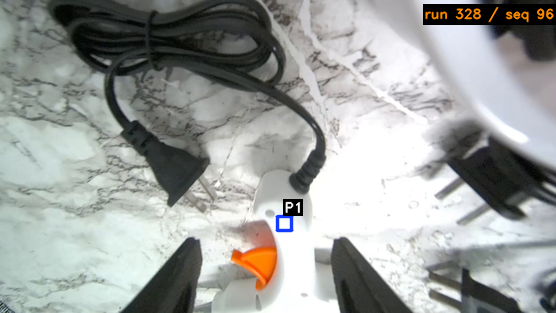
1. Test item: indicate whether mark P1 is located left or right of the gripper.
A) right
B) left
A
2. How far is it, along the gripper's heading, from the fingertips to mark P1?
1.0 cm
